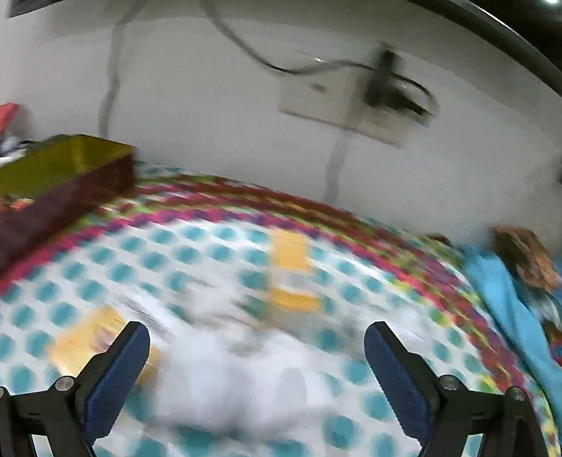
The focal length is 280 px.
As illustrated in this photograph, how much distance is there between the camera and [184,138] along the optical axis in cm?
39.8

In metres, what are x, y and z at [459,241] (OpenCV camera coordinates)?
(0.301, 0.017, 0.402)

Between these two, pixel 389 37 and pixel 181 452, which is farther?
pixel 389 37

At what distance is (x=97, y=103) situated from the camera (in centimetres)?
38.0

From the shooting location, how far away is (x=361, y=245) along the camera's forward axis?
1.106ft

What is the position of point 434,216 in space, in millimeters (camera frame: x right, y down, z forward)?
(241, -22, 390)

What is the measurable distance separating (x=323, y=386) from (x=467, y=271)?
12.47 inches

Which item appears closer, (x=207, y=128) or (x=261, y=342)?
(x=261, y=342)

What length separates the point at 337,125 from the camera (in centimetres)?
35.1

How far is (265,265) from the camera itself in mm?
272

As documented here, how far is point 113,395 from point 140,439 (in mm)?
91

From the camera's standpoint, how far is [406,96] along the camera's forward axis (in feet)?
0.983

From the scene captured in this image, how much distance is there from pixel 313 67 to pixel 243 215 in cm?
21.2

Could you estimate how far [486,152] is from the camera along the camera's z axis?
32.0 cm

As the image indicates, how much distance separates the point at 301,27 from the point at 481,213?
38.0 cm

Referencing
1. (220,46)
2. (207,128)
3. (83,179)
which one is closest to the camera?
(83,179)

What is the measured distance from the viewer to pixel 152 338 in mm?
148
